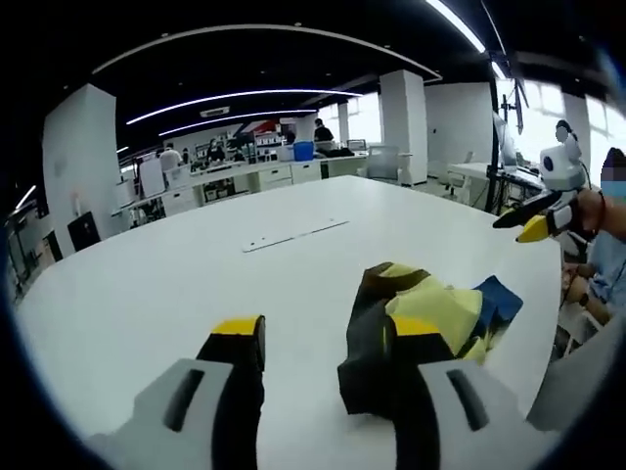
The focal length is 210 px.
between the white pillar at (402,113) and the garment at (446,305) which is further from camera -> the white pillar
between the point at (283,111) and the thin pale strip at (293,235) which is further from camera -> the point at (283,111)
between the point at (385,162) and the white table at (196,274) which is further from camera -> the point at (385,162)
